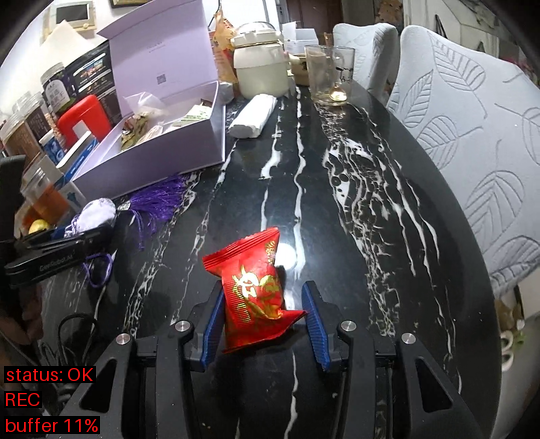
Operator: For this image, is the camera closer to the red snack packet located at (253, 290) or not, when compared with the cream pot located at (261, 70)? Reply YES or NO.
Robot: YES
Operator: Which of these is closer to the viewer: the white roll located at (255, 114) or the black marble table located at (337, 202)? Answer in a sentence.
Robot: Comparing how far the white roll located at (255, 114) and the black marble table located at (337, 202) are from the camera, the nearer is the black marble table.
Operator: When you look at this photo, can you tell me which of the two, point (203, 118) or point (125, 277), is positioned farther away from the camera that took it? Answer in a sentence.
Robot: Of point (203, 118) and point (125, 277), the one with the larger depth is point (203, 118).
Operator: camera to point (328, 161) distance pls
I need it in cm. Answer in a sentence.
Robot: In this image, the depth of point (328, 161) is roughly 20.6 centimetres.
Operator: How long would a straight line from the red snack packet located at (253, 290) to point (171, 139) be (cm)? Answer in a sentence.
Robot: distance from the red snack packet located at (253, 290) to point (171, 139) is roughly 18.5 centimetres
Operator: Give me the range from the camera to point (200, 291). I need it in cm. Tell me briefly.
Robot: Along the camera's viewing axis, point (200, 291) is 14.1 centimetres out.
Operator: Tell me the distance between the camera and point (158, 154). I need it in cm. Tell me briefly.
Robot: Point (158, 154) has a depth from the camera of 20.3 centimetres.
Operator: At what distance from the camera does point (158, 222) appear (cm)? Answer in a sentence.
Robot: In this image, the depth of point (158, 222) is roughly 18.9 centimetres.
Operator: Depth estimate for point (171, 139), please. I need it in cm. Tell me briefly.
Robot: Point (171, 139) sits 19.4 centimetres from the camera.
